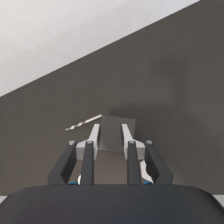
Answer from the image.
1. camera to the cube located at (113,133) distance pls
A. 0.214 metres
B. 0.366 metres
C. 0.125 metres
A.
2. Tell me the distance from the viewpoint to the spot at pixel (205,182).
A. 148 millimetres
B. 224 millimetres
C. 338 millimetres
B.
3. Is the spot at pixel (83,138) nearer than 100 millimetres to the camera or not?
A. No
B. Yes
A.
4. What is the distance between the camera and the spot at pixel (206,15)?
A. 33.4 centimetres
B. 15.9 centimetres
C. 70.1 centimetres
A.
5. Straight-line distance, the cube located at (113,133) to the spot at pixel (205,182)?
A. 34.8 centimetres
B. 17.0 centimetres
B.
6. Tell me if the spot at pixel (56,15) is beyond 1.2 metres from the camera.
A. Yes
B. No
B.
